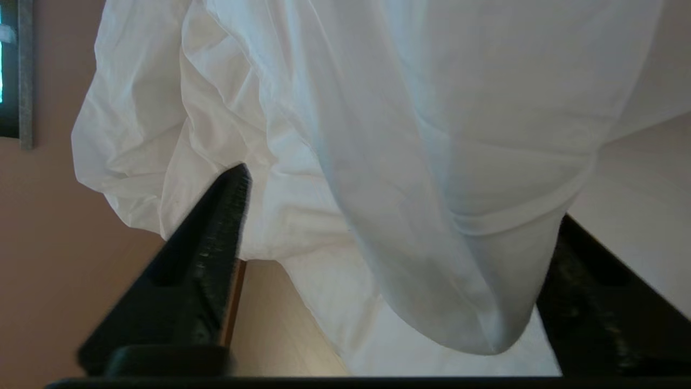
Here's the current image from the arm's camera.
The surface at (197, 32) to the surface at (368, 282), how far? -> 32 centimeters.
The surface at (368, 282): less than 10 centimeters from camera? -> No.
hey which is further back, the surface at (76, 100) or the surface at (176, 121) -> The surface at (76, 100).
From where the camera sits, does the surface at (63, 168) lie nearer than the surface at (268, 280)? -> Yes.
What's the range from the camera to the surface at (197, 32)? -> 38 centimeters.
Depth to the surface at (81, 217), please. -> 156 centimeters.
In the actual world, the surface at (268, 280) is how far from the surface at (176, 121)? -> 154 centimeters.
